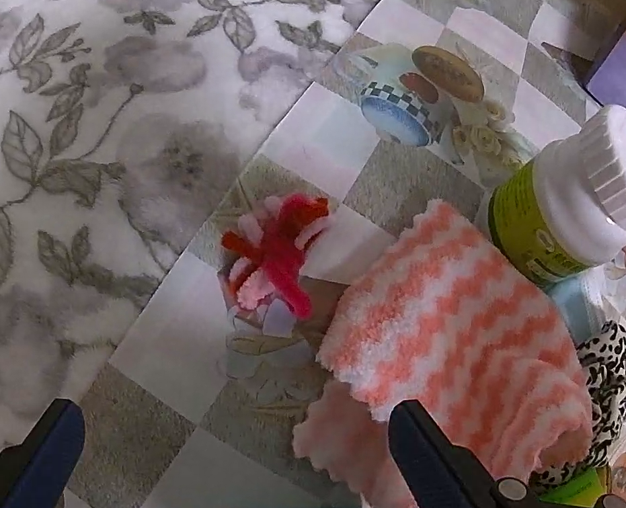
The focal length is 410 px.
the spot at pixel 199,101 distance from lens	21cm
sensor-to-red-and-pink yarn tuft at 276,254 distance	17cm
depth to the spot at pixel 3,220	17cm
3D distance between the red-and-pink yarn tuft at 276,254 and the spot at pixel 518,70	25cm
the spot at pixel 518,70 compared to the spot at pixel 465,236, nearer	The spot at pixel 465,236
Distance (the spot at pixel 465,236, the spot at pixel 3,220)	23cm
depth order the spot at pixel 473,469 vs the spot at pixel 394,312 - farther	The spot at pixel 394,312
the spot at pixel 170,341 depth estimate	17cm
